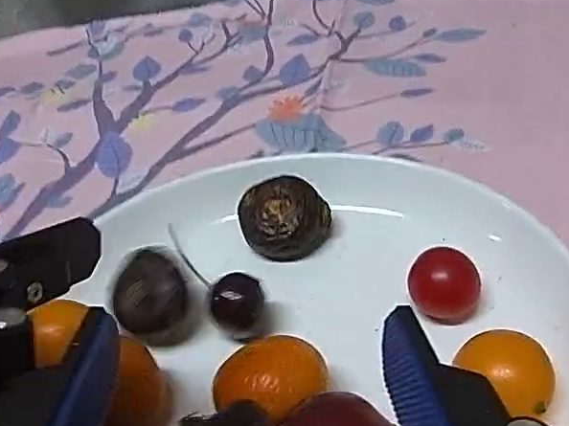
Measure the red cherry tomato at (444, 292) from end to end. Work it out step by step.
Physical size ≈ 3.2 cm
Edge pixels: (444, 246), (444, 324)
Size in pixels = 324 - 246 = 78 px
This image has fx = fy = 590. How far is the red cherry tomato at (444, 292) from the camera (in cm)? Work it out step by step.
Depth = focal length × physical size / size in pixels = 590 × 3.2 / 78 = 24.2 cm
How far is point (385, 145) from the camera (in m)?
0.36
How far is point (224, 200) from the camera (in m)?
0.31
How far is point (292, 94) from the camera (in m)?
0.43
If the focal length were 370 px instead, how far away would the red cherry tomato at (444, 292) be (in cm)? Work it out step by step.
Depth = focal length × physical size / size in pixels = 370 × 3.2 / 78 = 15.2 cm
